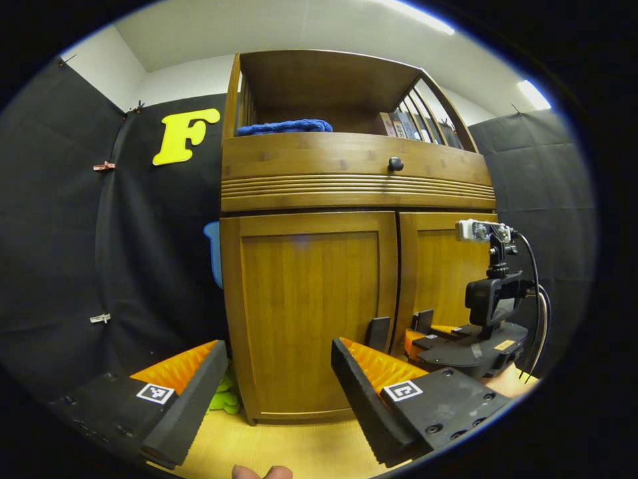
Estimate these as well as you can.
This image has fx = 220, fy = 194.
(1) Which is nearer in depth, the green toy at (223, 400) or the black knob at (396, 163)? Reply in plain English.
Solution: Out of the green toy at (223, 400) and the black knob at (396, 163), closest to the camera is the black knob.
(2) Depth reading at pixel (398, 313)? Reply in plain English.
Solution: Pixel (398, 313) sits 0.331 metres from the camera.
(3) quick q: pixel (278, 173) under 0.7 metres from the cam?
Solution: yep
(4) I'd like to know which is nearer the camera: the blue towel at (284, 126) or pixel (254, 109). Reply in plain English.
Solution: Of pixel (254, 109) and the blue towel at (284, 126), the one nearer the lens is the blue towel at (284, 126).
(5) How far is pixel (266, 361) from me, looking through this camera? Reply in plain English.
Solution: Pixel (266, 361) is at a depth of 0.307 metres.
